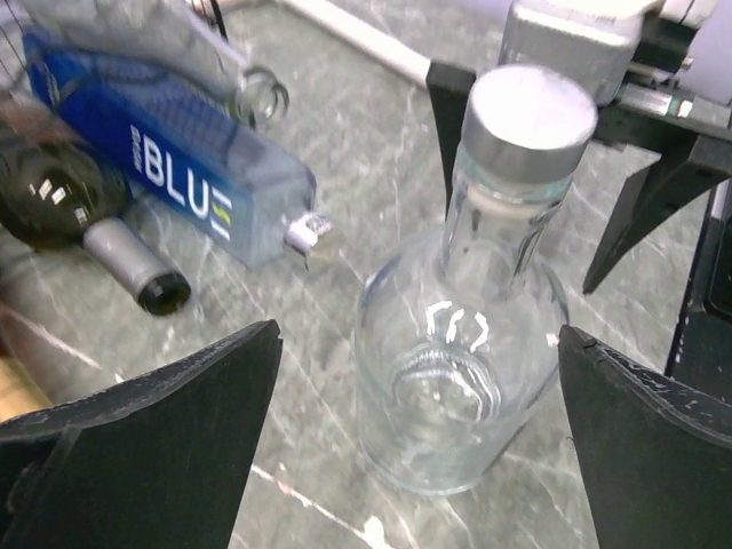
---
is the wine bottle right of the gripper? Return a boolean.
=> false
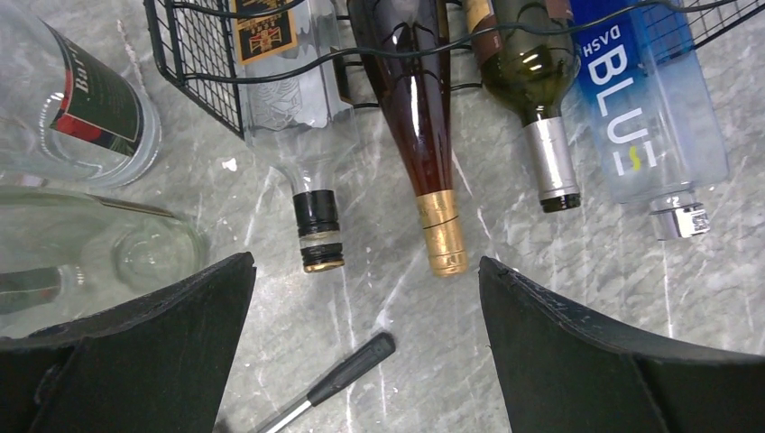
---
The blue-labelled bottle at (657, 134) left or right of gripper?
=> right
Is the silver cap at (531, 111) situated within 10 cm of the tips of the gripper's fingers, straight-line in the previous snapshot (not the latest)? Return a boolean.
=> true
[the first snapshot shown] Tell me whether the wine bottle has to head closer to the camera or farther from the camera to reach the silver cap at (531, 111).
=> closer
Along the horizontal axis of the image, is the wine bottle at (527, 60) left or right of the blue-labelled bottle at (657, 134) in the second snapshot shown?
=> left
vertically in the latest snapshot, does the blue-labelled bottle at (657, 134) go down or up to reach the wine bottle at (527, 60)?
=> up
